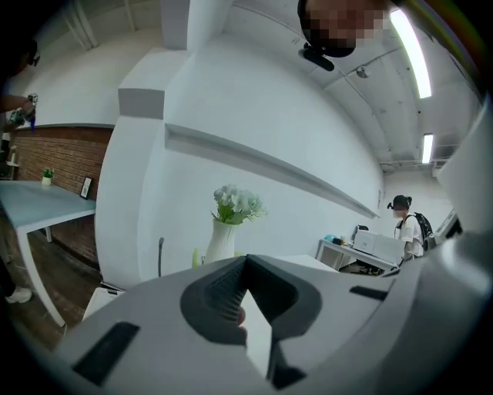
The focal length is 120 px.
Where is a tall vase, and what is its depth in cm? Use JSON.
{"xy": [222, 240], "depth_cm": 29.4}
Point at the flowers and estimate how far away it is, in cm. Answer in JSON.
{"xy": [237, 203], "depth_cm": 26.8}
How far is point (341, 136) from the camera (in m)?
1.360
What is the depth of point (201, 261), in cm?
40.0
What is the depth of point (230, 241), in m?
0.311
